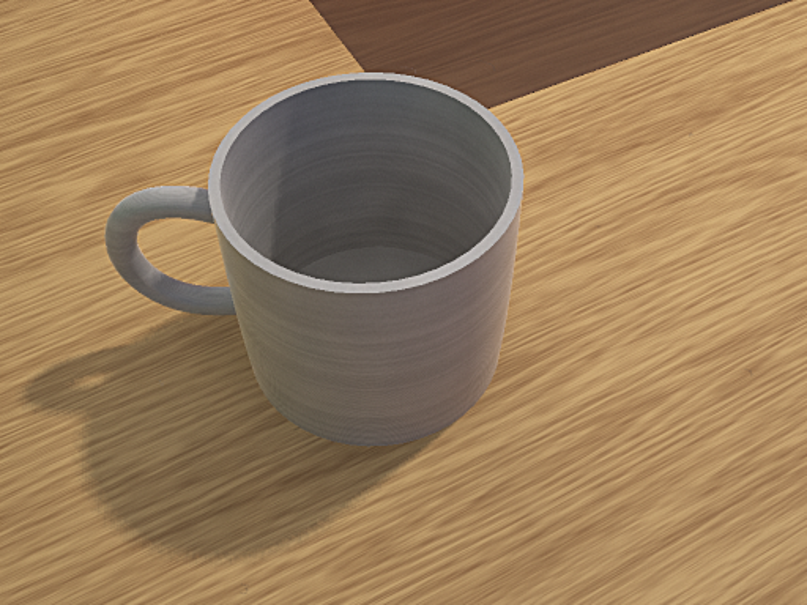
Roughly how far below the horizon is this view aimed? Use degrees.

51°

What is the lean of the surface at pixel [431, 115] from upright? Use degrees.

0°

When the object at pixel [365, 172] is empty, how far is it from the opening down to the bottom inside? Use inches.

3 inches

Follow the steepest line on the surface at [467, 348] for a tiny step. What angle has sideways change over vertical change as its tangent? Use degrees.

1°

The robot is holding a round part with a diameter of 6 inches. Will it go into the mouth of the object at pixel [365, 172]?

Nope

